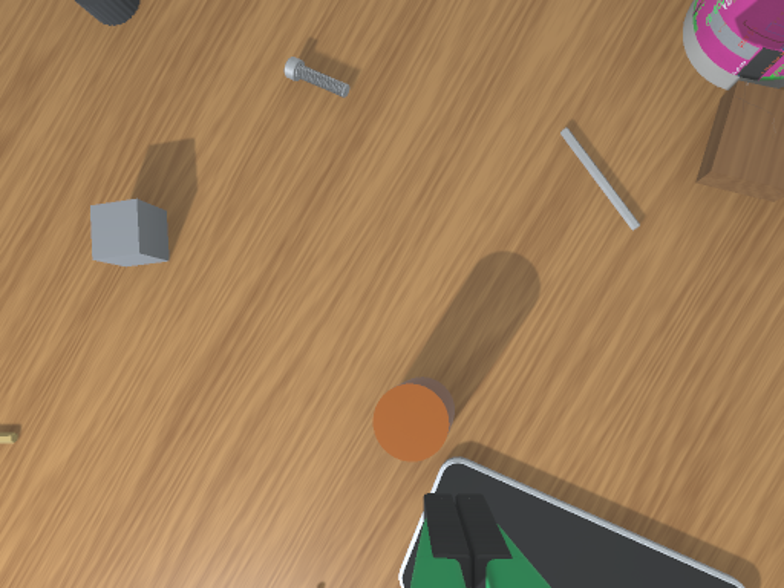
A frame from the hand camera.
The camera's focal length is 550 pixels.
[request] What offset, measured in the gripper's frame, separates the fingertips from the block at column 129, row 233?
A: left: 164 millimetres; down: 96 millimetres; forward: 160 millimetres B: right: 164 millimetres; down: 96 millimetres; forward: 160 millimetres C: right: 164 millimetres; up: 96 millimetres; forward: 160 millimetres D: left: 164 millimetres; up: 96 millimetres; forward: 160 millimetres
[reply] D
[request] What offset, measured in the gripper's frame, separates the fingertips from the driver bit at column 601, row 179?
A: left: 94 millimetres; up: 123 millimetres; forward: 146 millimetres B: left: 94 millimetres; down: 123 millimetres; forward: 146 millimetres C: right: 94 millimetres; down: 123 millimetres; forward: 146 millimetres D: right: 94 millimetres; up: 123 millimetres; forward: 146 millimetres
[reply] D
[request] What offset, measured in the gripper's frame, separates the fingertips from the cylinder (mm)?
[reply] left: 7 millimetres; up: 4 millimetres; forward: 108 millimetres
[request] What offset, measured in the gripper's frame, separates the fingertips from pixel column 391, row 138?
A: left: 18 millimetres; down: 153 millimetres; forward: 170 millimetres B: left: 18 millimetres; up: 153 millimetres; forward: 170 millimetres
[reply] B
